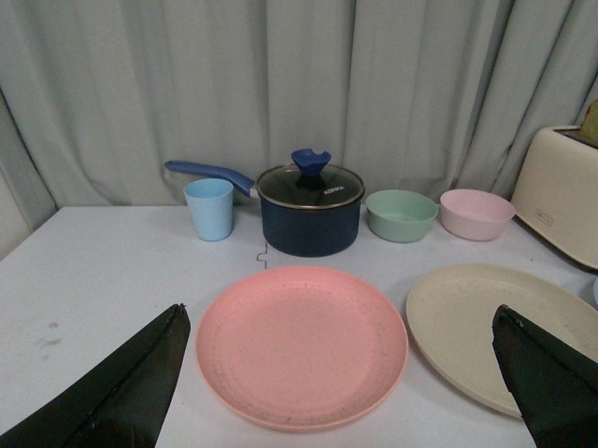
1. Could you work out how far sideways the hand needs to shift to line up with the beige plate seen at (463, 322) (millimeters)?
189 mm right, approximately.
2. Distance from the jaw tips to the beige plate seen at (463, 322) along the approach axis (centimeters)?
Approximately 25.1 cm.
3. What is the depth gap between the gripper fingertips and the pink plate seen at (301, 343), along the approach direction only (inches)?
Estimated 8.8 in.
